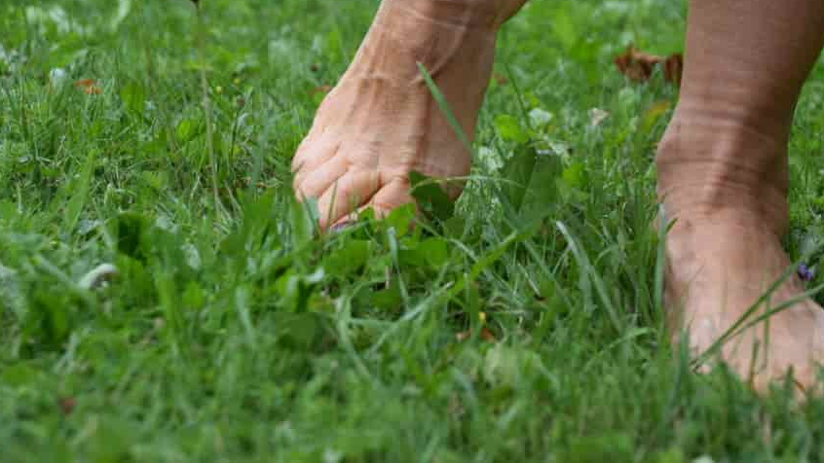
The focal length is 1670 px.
Find which of the dandelion stem at column 206, row 108 and the fallen leaf at column 648, row 63 lies farther from the camera. Return JSON.
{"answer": "fallen leaf"}
Find the distance between the dandelion stem at column 206, row 108 and the fallen leaf at column 648, row 63. In inches, please. Return JSON.
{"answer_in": 15.7}
